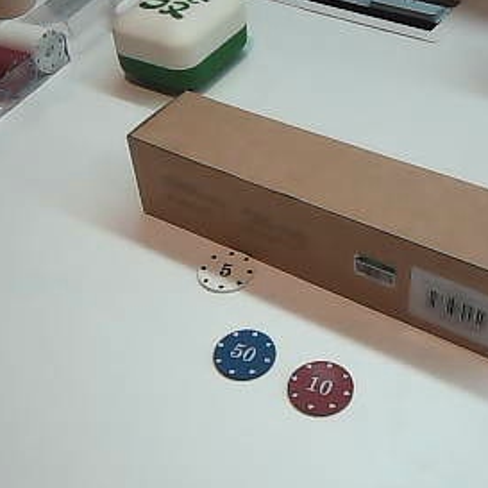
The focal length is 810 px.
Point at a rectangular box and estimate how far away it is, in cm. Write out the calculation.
Position in the image: (363, 220)
Edge pixels: (323, 286), (367, 150)
Apparent span = sqrt((367 - 323)**2 + (286 - 150)**2) = 143 px
Real span ~ 9.0 cm
Distance from the camera = focal length * real span / apparent span = 810 * 9.0 / 143 = 51.0 cm
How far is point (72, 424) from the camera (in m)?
0.47
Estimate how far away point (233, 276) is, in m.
0.54
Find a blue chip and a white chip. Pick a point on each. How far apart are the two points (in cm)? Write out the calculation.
Blue chip: at (242, 354), depth ~ 49.7 cm
White chip: at (226, 272), depth ~ 54.7 cm
Gap across the image ~ 5.4 cm
Depth gap = 54.7 - 49.7 = 5.0 cm
Total distance = sqrt(gap across the image**2 + depth gap**2) = sqrt(5.4**2 + 5.0**2) = 7.4 cm
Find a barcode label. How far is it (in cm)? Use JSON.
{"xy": [456, 306], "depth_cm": 46.8}
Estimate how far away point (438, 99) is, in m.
0.66
